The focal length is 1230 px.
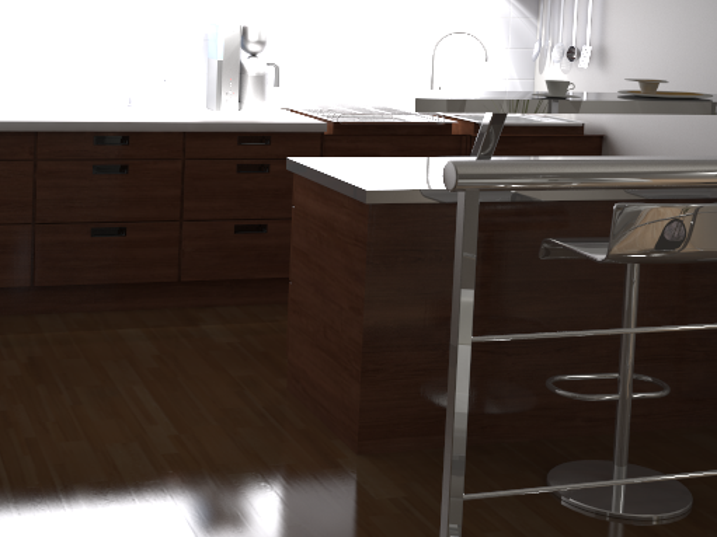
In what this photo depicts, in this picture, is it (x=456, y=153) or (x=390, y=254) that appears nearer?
(x=390, y=254)

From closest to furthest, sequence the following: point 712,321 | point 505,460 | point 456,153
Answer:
point 505,460, point 712,321, point 456,153

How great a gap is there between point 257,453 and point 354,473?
0.98ft

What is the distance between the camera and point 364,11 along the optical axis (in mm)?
5913

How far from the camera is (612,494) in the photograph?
353 centimetres

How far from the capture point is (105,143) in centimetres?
494

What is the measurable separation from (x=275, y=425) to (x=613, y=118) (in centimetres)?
260

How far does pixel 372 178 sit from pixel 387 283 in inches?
13.2

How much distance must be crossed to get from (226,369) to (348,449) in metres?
0.83

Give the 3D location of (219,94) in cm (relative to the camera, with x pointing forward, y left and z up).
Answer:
(549, 63, 78)

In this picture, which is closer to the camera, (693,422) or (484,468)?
(484,468)

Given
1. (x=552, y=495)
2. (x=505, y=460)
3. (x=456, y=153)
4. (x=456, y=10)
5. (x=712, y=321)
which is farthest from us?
(x=456, y=10)

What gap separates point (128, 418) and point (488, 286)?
1.19m

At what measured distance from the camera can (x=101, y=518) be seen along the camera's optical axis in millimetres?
3186

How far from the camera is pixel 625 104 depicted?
3633 mm

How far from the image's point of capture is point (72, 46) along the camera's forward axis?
540cm

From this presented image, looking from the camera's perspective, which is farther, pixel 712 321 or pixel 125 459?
pixel 712 321

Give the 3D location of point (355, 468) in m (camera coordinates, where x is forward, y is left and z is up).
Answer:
(3.63, 0.01, -0.56)

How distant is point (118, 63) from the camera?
211 inches

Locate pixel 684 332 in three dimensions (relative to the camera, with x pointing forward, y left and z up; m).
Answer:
(4.11, -1.03, -0.19)

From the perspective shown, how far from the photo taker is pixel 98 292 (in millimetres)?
5086

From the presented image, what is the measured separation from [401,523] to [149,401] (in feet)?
3.68

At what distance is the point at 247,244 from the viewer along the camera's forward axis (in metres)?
5.27
